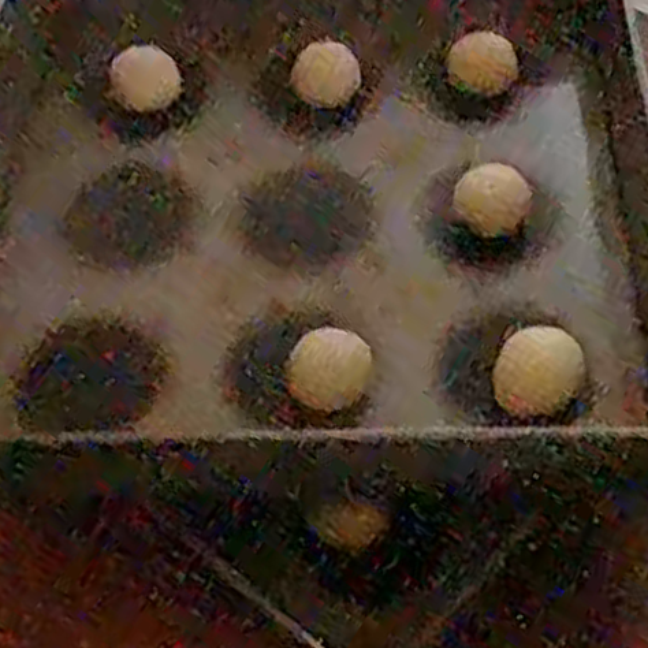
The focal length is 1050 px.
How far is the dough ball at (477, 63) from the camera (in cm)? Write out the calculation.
Opposite edges: (445, 63), (518, 63)
Actual size ≈ 5.1 cm
Apparent size = 518 - 445 = 73 px
Distance from the camera = focal length * actual size / apparent size = 1050 * 5.1 / 73 = 73.4 cm
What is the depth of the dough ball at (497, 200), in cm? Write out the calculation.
Opposite edges: (451, 200), (532, 200)
Actual size ≈ 5.0 cm
Apparent size = 532 - 451 = 81 px
Distance from the camera = focal length * actual size / apparent size = 1050 * 5.0 / 81 = 64.8 cm
